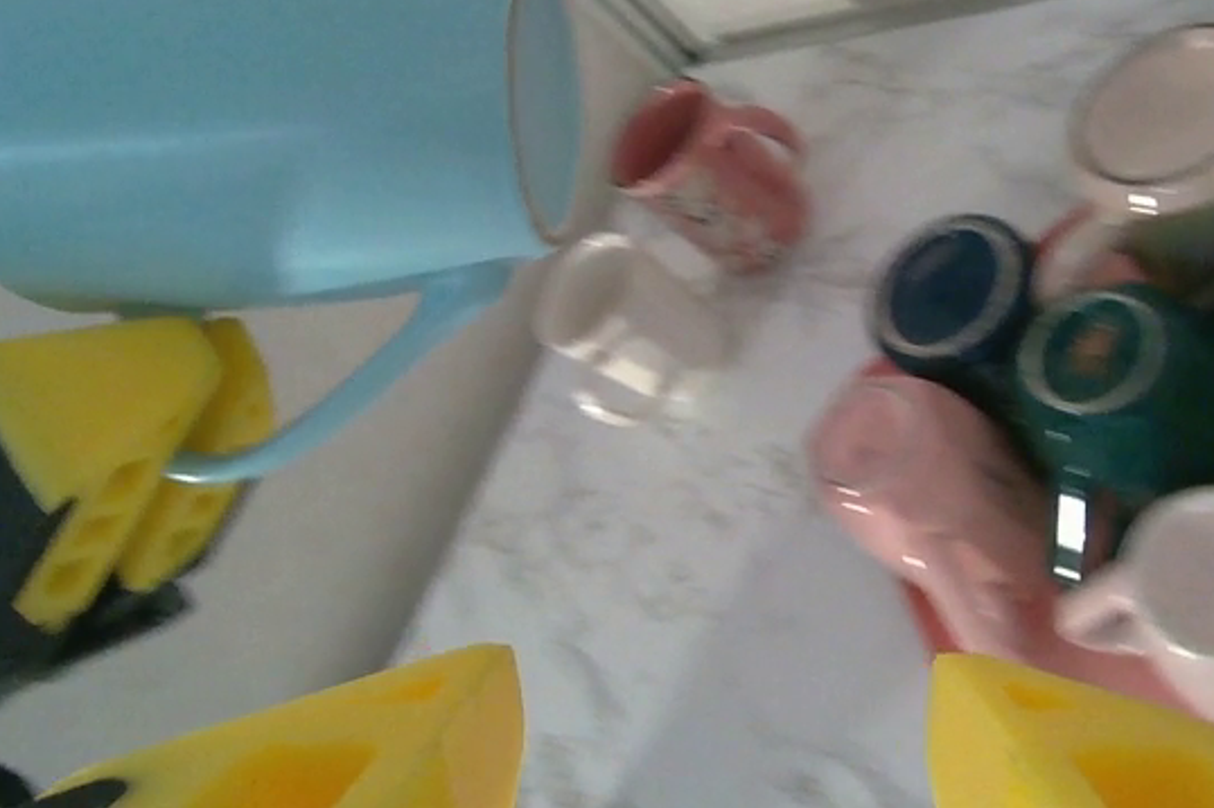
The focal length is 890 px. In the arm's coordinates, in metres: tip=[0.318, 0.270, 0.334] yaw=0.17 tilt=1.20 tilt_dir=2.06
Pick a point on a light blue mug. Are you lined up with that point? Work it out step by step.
Light blue mug: pixel (265, 104)
Spot straight below the gripper: below the picture
Error right in the picture ≈ -0.053 m
Error up in the picture ≈ 0.090 m
Picture right, in the arm's axes = (cos(yaw), sin(yaw)) = (cos(0.17), sin(0.17)) = (0.986, 0.169)
Picture up, in the arm's axes = (-sin(yaw), cos(yaw)) = (-0.169, 0.986)
Move = error right × picture right + error up × picture up = -0.053 × (0.986, 0.169) + 0.090 × (-0.169, 0.986) = (-0.067, 0.080) m
New position = tip + move = (0.318, 0.270) + (-0.067, 0.080) = (0.251, 0.350) m
Length of the move = √((-0.067)² + 0.080²) = 0.104 m
Lined up (within 0.02 m)? 0.104 ≥ 0.02, so no
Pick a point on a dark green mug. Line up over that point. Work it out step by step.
Dark green mug: pixel (1142, 400)
Spot straight below the gripper: below the picture
Error right in the picture ≈ 0.014 m
Error up in the picture ≈ 0.138 m
Picture right, in the arm's axes = (cos(yaw), sin(yaw)) = (cos(0.17), sin(0.17)) = (0.986, 0.169)
Picture up, in the arm's axes = (-sin(yaw), cos(yaw)) = (-0.169, 0.986)
Move = error right × picture right + error up × picture up = 0.014 × (0.986, 0.169) + 0.138 × (-0.169, 0.986) = (-0.010, 0.138) m
New position = tip + move = (0.318, 0.270) + (-0.010, 0.138) = (0.308, 0.408) m
Length of the move = √((-0.010)² + 0.138²) = 0.138 m
Lined up before moving (within 0.02 m)? 0.138 ≥ 0.02, so no
